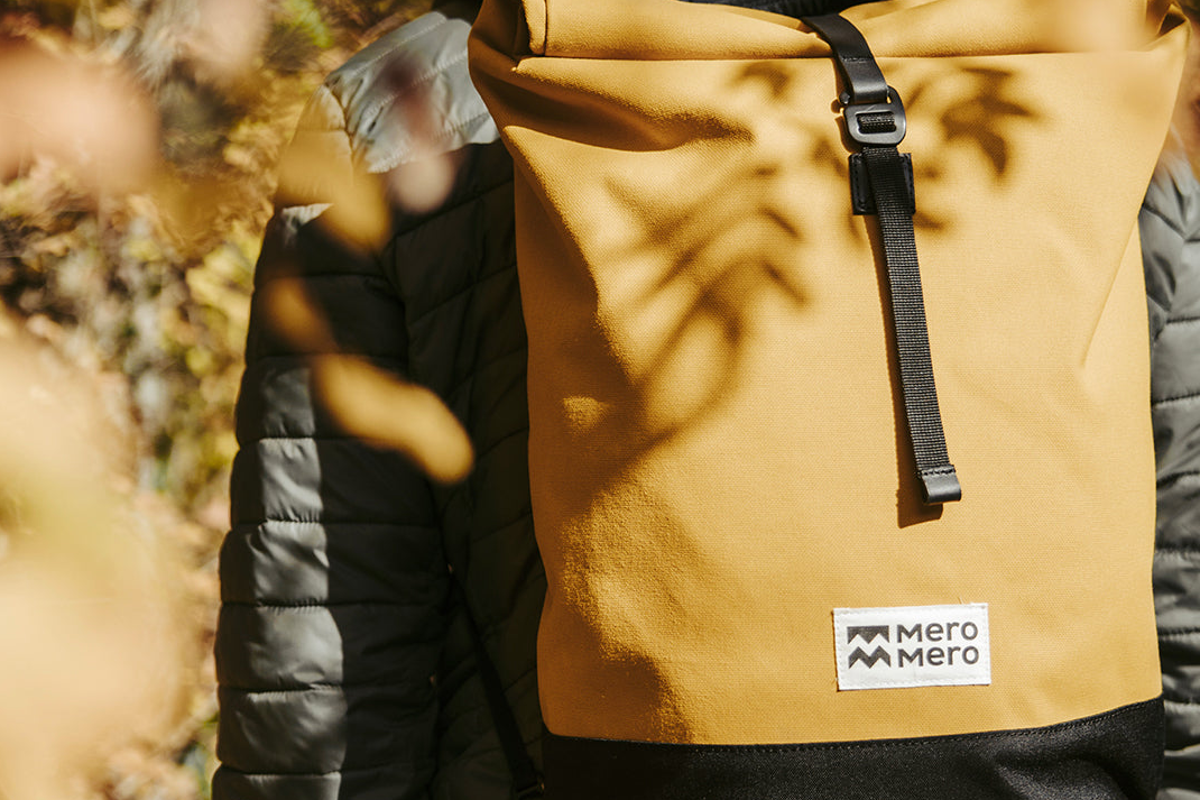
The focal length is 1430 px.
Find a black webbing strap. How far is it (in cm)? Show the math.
Location: (896, 238)
Edges: (845, 19), (944, 500)
Size in the image = sqrt((944 - 845)^2 + (500 - 19)^2) = 491 px
Physical size: about 23.3 cm
Distance = focal length * physical size / size in the image = 1430 * 23.3 / 491 = 67.9 cm
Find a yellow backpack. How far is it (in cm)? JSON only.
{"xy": [842, 443], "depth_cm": 66.9}
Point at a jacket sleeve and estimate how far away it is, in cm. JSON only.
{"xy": [322, 614], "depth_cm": 80.0}
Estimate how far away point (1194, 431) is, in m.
0.826
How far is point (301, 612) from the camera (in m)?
0.800
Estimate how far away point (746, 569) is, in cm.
66.3
